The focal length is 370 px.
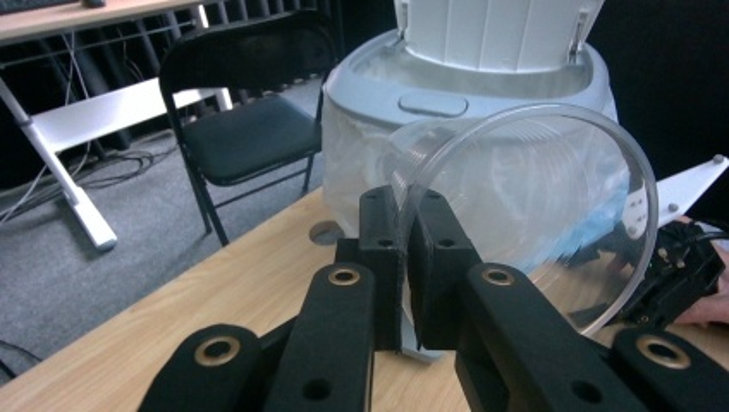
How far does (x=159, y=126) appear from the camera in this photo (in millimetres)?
2003

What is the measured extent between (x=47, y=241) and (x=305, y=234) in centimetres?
143.3

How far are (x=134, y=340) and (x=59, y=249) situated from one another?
4.278 ft

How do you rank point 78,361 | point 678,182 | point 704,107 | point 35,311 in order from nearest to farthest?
point 678,182 → point 78,361 → point 704,107 → point 35,311

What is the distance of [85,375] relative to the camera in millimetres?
362

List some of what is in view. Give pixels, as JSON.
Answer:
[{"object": "clear plastic cup", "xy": [525, 213]}]

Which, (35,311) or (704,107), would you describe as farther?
(35,311)

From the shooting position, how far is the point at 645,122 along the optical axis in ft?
3.469

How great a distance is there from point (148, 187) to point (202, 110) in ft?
1.852

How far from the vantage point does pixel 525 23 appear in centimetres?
30.1

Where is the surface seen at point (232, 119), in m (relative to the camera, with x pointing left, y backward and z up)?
(0.401, -1.135, 0.267)

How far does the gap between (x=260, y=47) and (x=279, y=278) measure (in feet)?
1.874

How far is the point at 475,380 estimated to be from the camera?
0.236ft

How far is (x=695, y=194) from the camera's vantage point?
0.984ft

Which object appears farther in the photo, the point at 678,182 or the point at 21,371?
the point at 21,371

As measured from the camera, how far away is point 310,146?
102.6 cm

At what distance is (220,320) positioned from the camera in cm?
40.4

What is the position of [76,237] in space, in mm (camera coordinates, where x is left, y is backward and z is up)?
(1093, -1404, -118)
